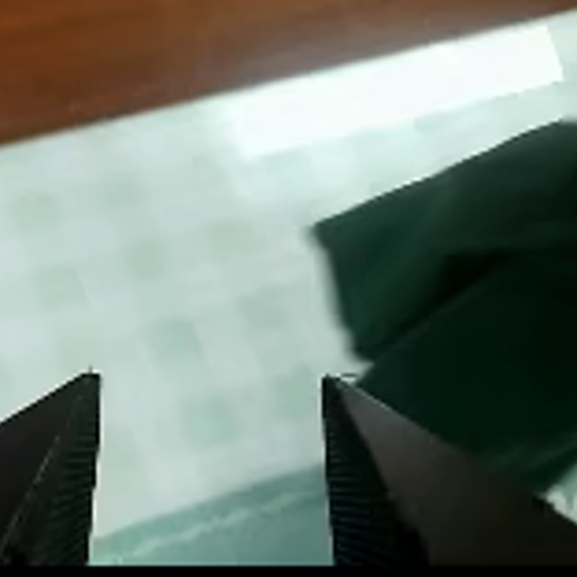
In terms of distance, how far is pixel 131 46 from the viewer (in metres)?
0.864

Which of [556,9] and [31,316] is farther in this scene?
[556,9]

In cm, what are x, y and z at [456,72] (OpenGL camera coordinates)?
(16.8, 21.8, -90.2)

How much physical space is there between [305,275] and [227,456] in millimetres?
175

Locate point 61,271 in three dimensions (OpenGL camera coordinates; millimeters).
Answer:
(-192, 14, -739)

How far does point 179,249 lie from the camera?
764 millimetres

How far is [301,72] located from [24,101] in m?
0.270

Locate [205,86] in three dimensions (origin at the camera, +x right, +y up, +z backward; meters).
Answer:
(-0.080, 0.195, -0.853)

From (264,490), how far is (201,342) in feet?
0.429

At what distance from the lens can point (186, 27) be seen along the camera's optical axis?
2.899 feet

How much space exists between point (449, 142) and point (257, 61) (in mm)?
204

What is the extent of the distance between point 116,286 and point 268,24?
0.336 meters

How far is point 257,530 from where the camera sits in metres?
0.662

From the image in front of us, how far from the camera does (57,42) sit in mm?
855

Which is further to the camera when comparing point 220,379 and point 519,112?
point 519,112

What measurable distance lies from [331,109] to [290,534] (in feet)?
1.338

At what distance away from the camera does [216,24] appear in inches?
35.10

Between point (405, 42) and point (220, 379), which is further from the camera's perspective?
point (405, 42)

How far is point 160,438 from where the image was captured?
2.245 feet

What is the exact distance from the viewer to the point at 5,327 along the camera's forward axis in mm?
710

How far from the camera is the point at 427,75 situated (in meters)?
0.895
